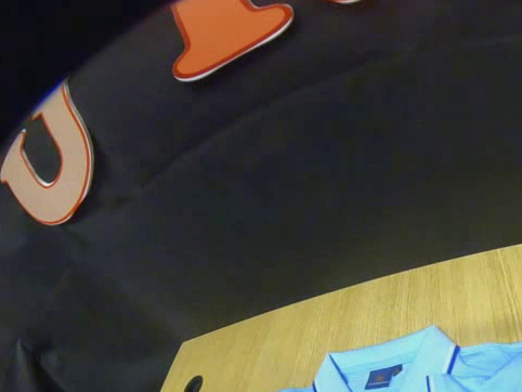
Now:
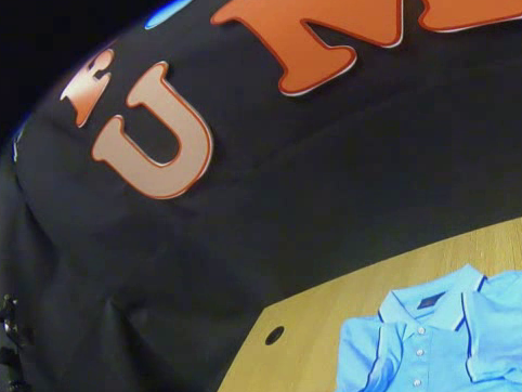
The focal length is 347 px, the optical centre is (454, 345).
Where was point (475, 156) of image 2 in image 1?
[452, 168]
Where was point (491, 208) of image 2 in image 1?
[461, 236]
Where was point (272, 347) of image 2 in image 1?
out of view
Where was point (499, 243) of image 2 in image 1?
[472, 287]
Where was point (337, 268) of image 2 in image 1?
[259, 303]
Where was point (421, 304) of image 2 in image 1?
[370, 381]
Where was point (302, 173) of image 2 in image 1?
[206, 188]
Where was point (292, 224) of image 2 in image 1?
[199, 253]
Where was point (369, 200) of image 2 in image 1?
[297, 224]
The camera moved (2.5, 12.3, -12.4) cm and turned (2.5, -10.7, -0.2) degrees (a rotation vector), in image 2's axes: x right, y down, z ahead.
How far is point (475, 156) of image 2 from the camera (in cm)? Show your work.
Same point in image 1: (452, 168)
Lens distortion: too large to triangulate
Depth by eye ≈ 43.2 cm
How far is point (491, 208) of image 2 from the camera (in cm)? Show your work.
Same point in image 1: (461, 236)
Lens distortion: too large to triangulate
Depth by eye ≈ 53.4 cm
